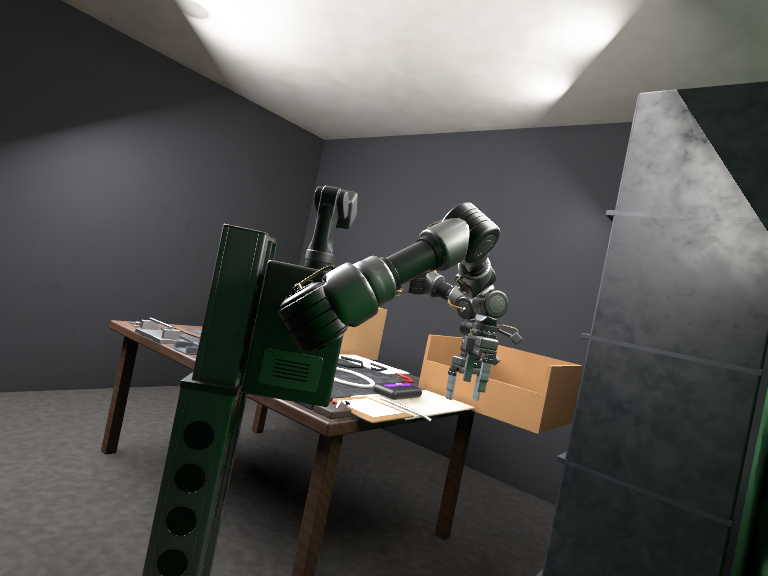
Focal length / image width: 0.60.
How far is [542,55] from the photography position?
8.481 feet

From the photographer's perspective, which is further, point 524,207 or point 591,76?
point 524,207

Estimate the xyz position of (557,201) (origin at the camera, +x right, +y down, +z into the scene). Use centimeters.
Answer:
(124.3, -62.0, 339.2)

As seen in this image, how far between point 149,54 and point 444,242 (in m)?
3.61

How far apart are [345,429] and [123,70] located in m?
3.26

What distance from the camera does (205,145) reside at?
156.74 inches

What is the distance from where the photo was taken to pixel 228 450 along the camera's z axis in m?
1.05

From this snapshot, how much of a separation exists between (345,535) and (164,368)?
248.3 cm

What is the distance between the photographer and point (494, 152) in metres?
3.75

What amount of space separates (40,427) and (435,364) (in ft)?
7.60

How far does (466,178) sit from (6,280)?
3.34 m

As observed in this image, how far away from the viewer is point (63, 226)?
3.28 meters

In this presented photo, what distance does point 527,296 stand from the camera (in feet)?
11.28

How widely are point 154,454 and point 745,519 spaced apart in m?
3.01

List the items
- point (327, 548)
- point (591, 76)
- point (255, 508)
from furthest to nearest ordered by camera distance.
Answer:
point (591, 76) > point (255, 508) > point (327, 548)

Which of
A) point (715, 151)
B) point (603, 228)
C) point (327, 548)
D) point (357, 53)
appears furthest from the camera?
point (603, 228)

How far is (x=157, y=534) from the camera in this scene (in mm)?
983

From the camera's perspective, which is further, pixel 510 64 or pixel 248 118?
pixel 248 118

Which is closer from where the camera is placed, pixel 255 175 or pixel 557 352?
pixel 557 352

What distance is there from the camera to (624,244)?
4.213 feet

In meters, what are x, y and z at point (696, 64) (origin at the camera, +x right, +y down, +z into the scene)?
(1.575, -1.127, 2.386)

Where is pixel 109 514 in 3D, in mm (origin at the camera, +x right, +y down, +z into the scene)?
(-1172, 967, 2022)

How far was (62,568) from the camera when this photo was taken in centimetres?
164.8
